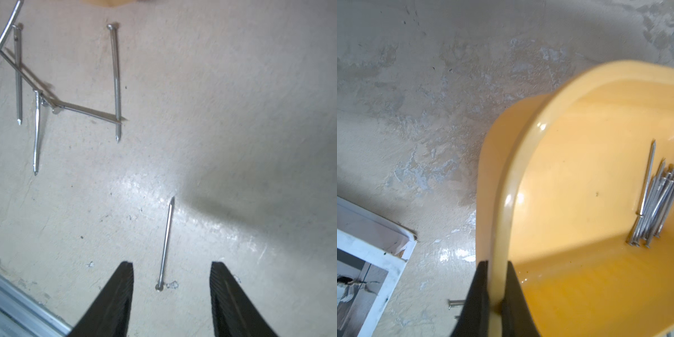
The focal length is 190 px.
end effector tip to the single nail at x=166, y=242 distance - 5.9 centimetres.
